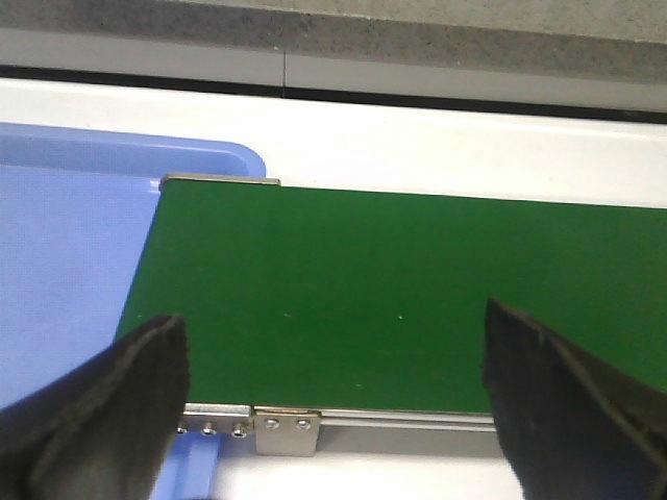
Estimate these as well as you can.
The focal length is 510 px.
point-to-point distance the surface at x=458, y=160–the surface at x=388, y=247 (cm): 18.0
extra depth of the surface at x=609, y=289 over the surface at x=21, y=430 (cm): 24.5
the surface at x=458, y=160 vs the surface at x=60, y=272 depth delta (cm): 10.4
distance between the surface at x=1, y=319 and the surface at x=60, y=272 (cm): 4.5
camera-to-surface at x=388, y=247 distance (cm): 31.6
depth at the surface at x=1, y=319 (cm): 33.4
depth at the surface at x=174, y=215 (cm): 31.8
